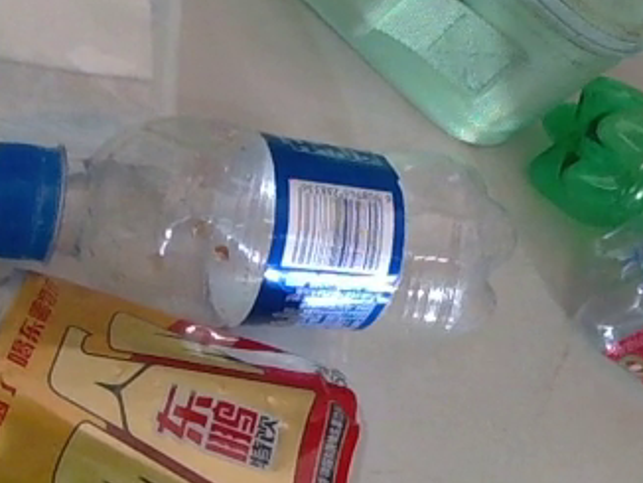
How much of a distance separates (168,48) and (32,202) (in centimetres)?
10.4

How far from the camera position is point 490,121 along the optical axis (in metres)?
0.319

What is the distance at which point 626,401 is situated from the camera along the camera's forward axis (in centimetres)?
32.2

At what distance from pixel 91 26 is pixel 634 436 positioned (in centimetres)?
26.1

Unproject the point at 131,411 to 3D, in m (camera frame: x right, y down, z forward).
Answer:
(-0.041, 0.036, 0.174)

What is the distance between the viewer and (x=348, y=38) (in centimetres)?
31.8

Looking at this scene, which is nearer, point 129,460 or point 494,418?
point 129,460

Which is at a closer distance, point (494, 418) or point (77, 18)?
point (77, 18)

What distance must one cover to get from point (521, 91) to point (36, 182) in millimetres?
187

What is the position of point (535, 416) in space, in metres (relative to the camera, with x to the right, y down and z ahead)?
(0.081, 0.065, 0.297)

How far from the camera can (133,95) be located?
0.265 m

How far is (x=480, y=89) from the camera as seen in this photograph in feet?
0.995

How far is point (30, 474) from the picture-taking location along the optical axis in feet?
0.549

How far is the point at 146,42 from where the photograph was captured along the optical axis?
0.276 metres

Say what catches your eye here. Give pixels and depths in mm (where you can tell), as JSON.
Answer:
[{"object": "gold-and-red labelled bottle", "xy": [117, 430], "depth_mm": 172}, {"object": "flat clear packet", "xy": [18, 16]}, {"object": "clear blue-labelled bottle", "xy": [243, 229]}]

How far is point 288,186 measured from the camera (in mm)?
213

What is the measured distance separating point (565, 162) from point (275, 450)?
0.631 feet
